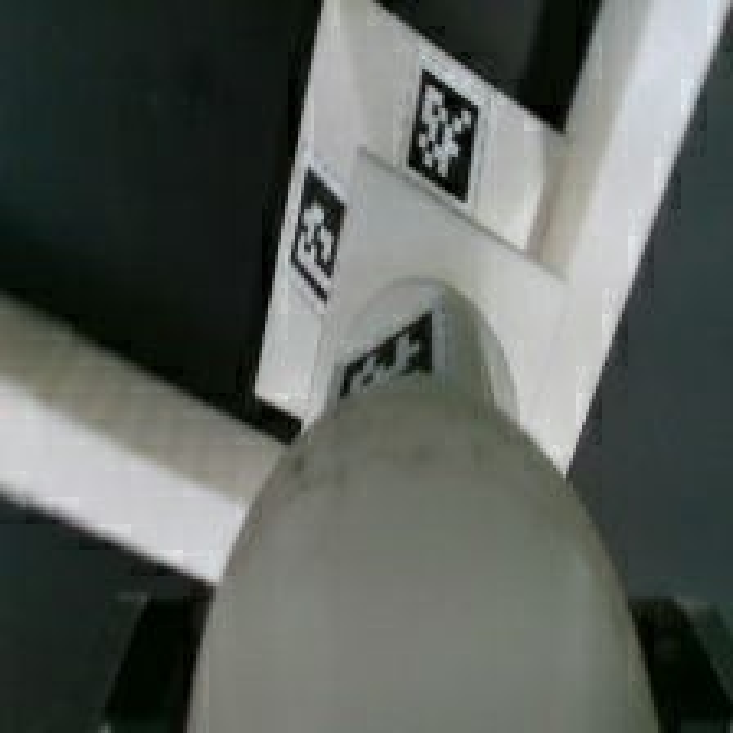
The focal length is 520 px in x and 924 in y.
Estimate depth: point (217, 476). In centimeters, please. Its depth is about 17.5 centimeters.
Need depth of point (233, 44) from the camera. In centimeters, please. About 17.0 centimeters.
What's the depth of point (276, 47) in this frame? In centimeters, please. Approximately 17.0 centimeters.
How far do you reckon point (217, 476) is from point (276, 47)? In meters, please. Just about 0.083 meters.
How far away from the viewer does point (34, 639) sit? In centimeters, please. It's roughly 22.1 centimeters from the lens.
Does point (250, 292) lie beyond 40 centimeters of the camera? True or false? false
